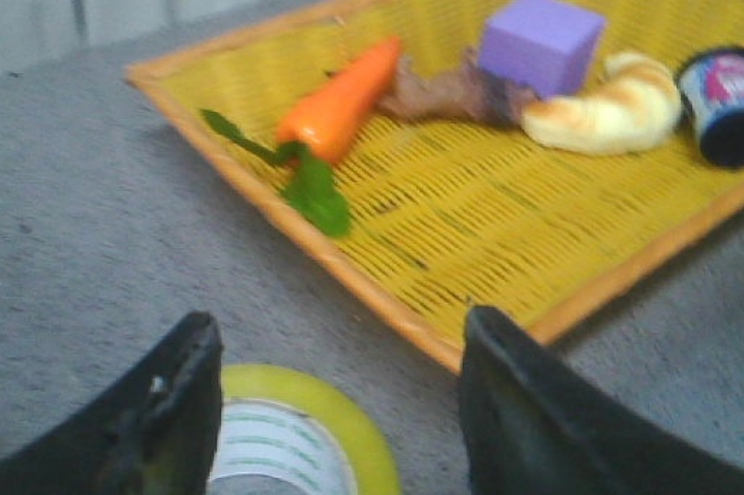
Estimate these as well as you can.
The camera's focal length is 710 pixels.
Sweeping your eyes across from the left edge, would the croissant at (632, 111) be seen before or after the midpoint?
After
If the wrist camera rolled 180 degrees about its lens axis, on which side of the croissant would the tape appear, left or right?
Right
Scanning upward from the bottom edge of the image, which of the croissant or the tape do you hit first?
The tape
